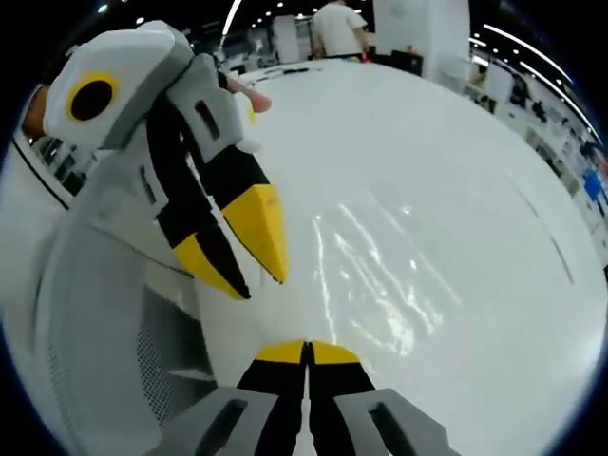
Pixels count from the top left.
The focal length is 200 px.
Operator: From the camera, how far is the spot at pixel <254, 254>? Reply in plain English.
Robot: The depth of the spot at pixel <254, 254> is 95 mm.
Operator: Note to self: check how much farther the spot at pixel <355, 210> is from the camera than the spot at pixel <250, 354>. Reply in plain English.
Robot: Depth-wise, the spot at pixel <355, 210> exceeds the spot at pixel <250, 354> by 72 mm.
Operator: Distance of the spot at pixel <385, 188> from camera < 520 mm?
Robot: yes
